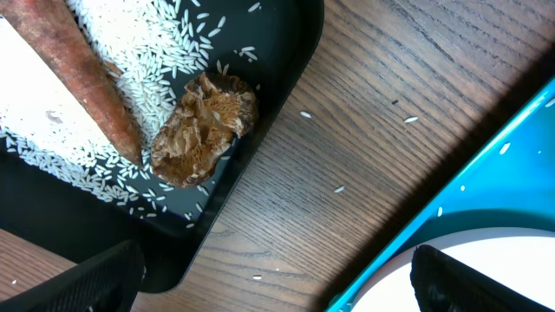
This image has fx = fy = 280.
Move the jaws to point at the sausage @ (41, 20): how far each way?
1: 107 mm to the right, then 72 mm down
2: 107 mm to the right, then 72 mm up
3: 107 mm to the left, then 72 mm up
4: 107 mm to the left, then 72 mm down
3
What's the remaining forward stroke to the sausage @ (41, 20)?
1: 146 mm
2: 33 mm
3: 70 mm
3
Would a move to the left bring the gripper in line with the black tray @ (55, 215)?
1: Yes
2: No
1
